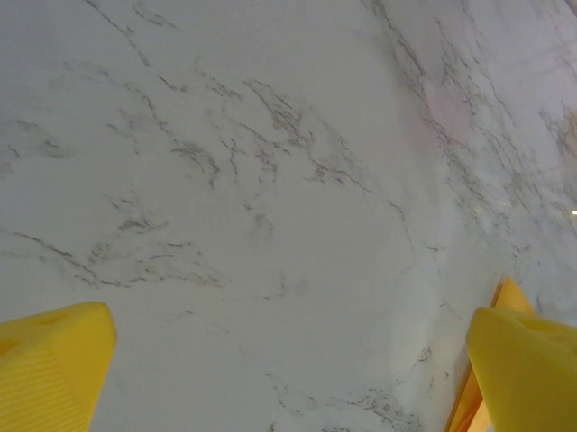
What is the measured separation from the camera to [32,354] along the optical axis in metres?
0.067

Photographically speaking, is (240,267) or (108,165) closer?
(108,165)

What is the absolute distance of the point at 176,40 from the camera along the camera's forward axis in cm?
17.0

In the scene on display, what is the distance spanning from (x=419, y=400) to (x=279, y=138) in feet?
0.616

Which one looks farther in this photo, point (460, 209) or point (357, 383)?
point (460, 209)

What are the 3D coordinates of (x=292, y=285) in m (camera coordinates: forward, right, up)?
(0.188, 0.003, -0.038)

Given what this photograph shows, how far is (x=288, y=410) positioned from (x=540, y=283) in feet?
0.868

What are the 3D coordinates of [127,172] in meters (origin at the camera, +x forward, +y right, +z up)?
(0.154, -0.070, 0.018)

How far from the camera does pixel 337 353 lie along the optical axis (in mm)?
198

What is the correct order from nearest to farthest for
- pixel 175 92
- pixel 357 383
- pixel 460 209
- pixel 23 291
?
pixel 23 291 → pixel 175 92 → pixel 357 383 → pixel 460 209

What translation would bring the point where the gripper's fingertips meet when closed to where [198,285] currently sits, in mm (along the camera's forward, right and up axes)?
(69, -42, -4)

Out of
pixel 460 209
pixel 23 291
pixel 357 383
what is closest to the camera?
pixel 23 291

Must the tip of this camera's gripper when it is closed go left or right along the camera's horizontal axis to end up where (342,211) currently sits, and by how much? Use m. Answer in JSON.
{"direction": "right", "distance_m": 0.032}

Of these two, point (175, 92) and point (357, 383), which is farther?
point (357, 383)

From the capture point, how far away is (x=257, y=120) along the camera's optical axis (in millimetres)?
188

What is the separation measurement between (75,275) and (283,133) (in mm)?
121

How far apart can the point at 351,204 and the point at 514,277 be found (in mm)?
181

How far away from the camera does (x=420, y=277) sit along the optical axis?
23.7 centimetres

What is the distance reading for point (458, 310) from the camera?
25.3 cm

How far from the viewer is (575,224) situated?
0.357 m

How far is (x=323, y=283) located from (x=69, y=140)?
140 millimetres

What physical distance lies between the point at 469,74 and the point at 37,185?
31.1cm

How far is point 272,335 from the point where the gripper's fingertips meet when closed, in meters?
0.091

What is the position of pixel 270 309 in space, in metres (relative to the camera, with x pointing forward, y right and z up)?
(0.180, -0.009, -0.048)

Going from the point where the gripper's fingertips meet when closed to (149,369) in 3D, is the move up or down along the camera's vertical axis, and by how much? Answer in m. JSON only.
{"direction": "down", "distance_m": 0.037}

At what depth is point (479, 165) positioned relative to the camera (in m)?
0.284

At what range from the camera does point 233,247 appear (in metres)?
0.174
